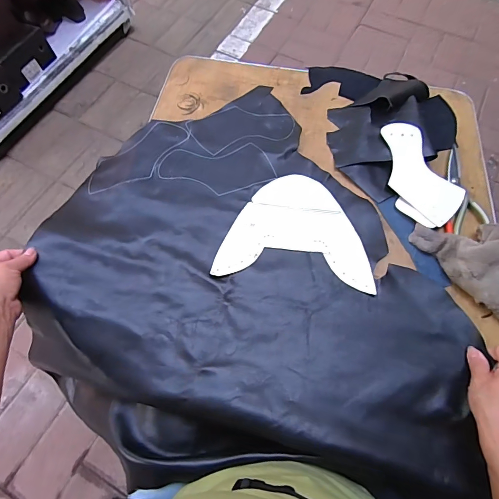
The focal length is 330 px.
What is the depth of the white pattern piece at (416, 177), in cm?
54.4
